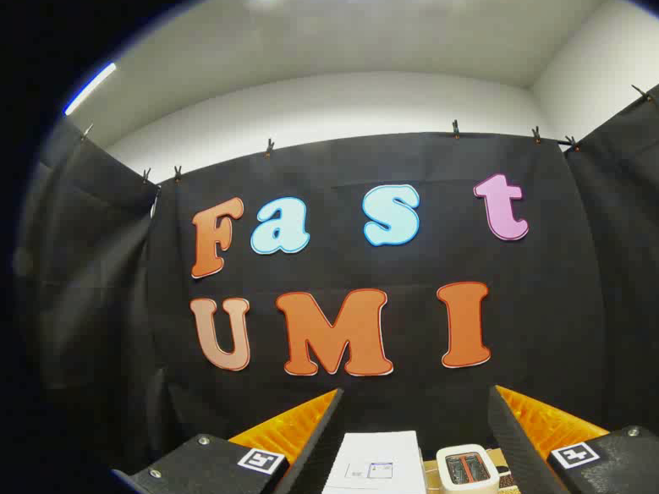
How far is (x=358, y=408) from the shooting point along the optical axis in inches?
27.00

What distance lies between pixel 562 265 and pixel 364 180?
0.729 metres

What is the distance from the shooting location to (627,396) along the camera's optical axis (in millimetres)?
337

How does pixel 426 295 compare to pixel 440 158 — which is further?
pixel 440 158

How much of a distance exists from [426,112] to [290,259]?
1.149 meters

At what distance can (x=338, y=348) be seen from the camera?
75.3 centimetres

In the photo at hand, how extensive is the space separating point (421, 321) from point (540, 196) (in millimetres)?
635

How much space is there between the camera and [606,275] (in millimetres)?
564

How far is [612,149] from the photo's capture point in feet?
1.767

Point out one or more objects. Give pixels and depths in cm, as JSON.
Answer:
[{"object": "white toaster", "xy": [468, 476], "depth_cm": 30.0}]

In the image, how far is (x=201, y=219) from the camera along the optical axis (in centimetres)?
106.4

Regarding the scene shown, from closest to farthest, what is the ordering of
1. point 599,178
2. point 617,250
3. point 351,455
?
point 351,455 < point 617,250 < point 599,178

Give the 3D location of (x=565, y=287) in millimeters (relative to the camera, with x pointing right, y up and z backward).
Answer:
(707, -125, -610)

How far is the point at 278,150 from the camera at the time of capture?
106.8 cm

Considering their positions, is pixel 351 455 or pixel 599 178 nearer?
pixel 351 455

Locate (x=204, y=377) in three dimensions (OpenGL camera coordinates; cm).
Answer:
(-52.5, -52.6, -87.7)

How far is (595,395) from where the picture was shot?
451mm

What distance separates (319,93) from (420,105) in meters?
0.595
